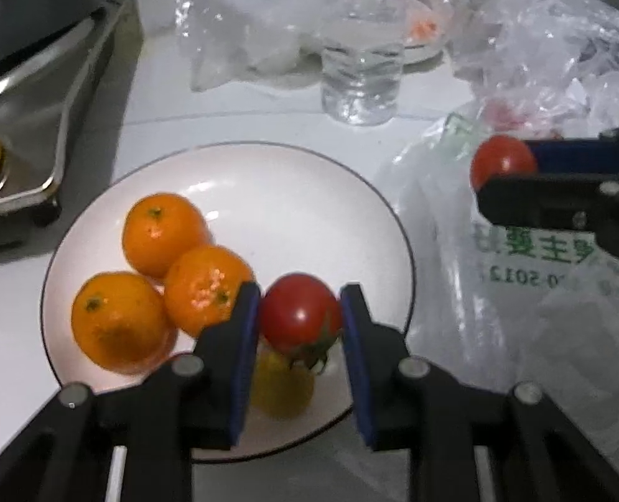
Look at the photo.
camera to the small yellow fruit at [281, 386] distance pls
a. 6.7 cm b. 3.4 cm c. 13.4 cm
c.
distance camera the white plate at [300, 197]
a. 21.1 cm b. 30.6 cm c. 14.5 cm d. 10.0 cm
a.
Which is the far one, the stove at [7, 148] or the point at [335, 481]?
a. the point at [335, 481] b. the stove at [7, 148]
b.
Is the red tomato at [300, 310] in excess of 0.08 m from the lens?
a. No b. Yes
b.
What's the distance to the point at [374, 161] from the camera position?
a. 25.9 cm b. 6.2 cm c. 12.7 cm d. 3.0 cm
a.
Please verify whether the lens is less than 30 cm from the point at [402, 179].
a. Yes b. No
a.
